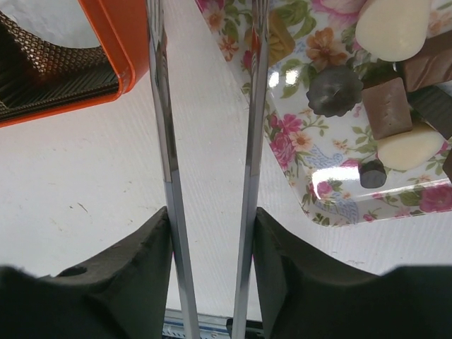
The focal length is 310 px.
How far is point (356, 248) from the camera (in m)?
0.29
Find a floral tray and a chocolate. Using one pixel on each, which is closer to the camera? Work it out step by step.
Floral tray: pixel (320, 145), depth ≈ 21.6 cm
Chocolate: pixel (449, 59), depth ≈ 14.8 cm
Compare the depths: 14.8 < 21.6
Answer: chocolate
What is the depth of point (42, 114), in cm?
17.8
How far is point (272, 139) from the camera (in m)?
0.21
